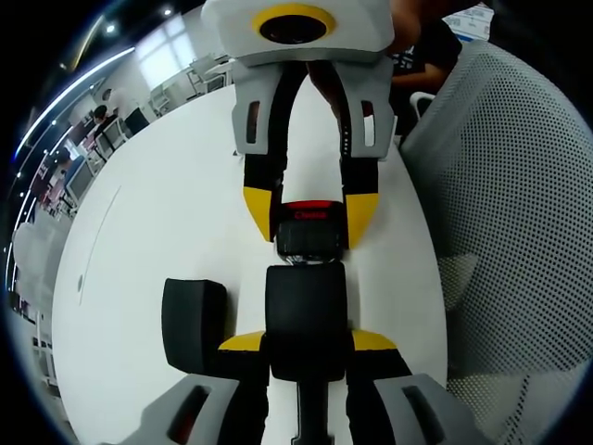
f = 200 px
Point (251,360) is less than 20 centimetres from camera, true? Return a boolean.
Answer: true
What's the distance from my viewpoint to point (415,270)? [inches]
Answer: 5.2 inches
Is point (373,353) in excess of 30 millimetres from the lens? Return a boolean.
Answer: true
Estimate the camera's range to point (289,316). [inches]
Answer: 3.9 inches
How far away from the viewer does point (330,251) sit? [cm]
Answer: 13.0 centimetres
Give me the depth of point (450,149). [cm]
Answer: 14.3 centimetres
